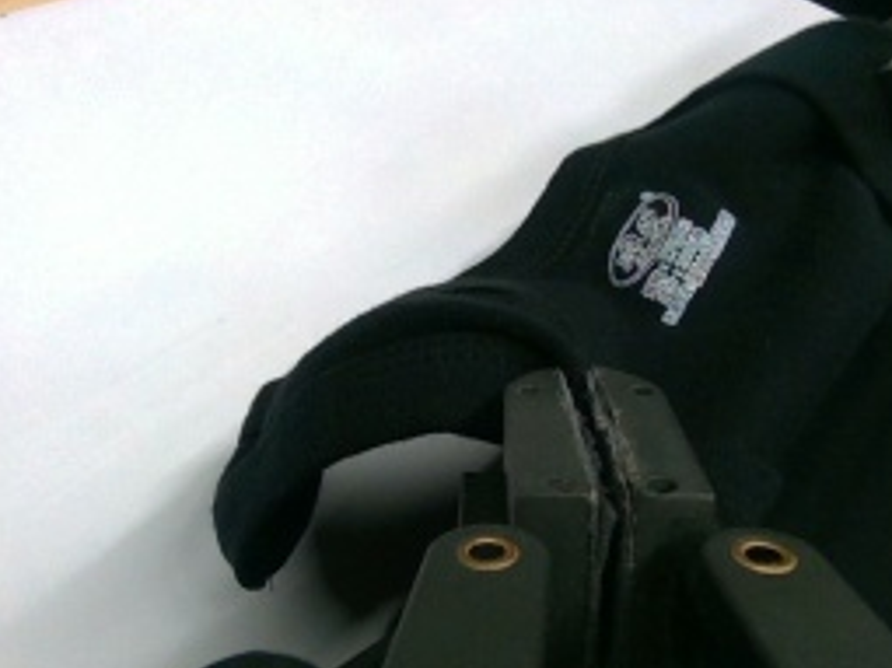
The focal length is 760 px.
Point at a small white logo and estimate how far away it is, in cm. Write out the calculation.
Pixel: (666, 253)
Endpoints: (623, 225), (708, 274)
Apparent span = √((708 - 623)² + (274 - 225)²) = 98 px
Actual span ≈ 2.3 cm
Depth = focal length × actual span / apparent span = 760 × 2.3 / 98 = 17.8 cm
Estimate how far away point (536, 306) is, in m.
0.14
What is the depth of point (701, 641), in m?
0.07
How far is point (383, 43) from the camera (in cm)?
34.8
